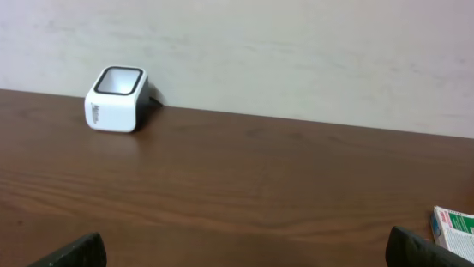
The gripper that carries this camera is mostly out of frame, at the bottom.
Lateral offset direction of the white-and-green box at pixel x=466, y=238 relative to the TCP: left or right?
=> right
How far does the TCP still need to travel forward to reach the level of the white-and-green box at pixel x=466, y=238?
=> 18.8 cm
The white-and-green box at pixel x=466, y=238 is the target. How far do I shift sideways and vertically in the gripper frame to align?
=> 26.8 cm right, 15.8 cm down
